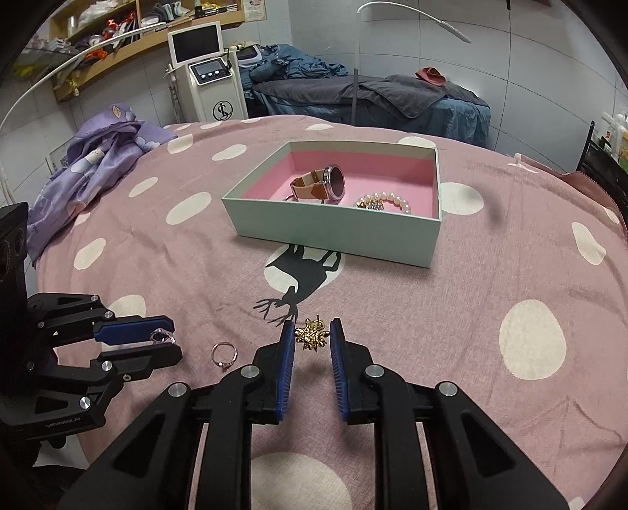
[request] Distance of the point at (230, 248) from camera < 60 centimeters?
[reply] yep
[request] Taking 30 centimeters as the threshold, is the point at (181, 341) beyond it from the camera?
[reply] nope
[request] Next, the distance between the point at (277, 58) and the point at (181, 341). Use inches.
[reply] 76.2 inches
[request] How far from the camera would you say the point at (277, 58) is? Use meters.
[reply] 1.275 meters
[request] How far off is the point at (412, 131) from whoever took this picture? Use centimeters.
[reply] 70.1 centimeters
